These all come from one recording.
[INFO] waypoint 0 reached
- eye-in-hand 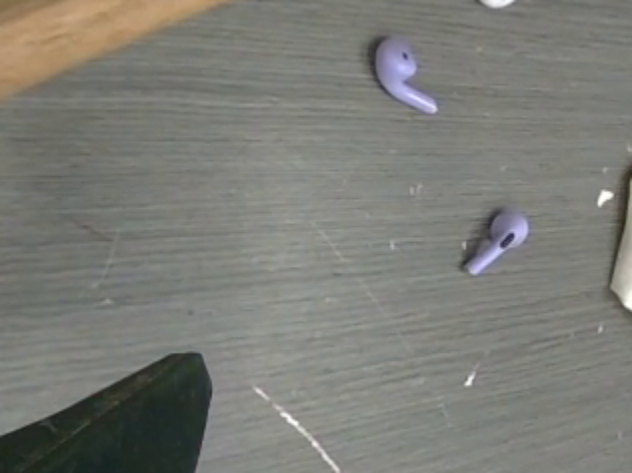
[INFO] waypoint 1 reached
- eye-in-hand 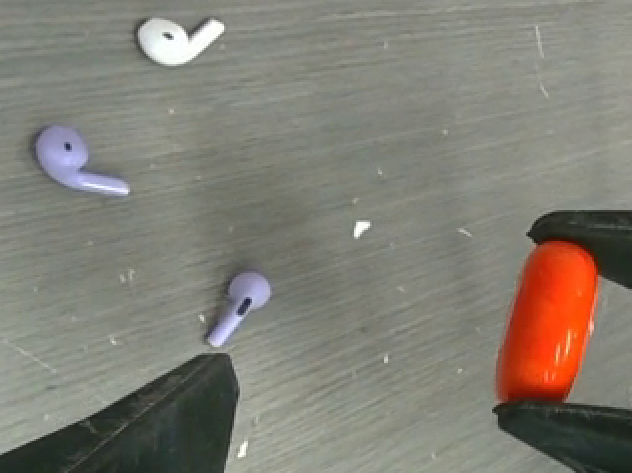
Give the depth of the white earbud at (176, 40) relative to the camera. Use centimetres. 28.8 cm.
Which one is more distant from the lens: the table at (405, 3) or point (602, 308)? Point (602, 308).
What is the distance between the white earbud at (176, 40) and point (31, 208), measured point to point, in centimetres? 7.6 cm.
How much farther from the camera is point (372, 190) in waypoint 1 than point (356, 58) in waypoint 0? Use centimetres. 6.9 cm.
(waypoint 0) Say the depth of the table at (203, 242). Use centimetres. 26.6 cm.
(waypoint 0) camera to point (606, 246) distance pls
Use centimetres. 35.4 cm.
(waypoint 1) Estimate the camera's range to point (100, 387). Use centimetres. 28.8 cm.
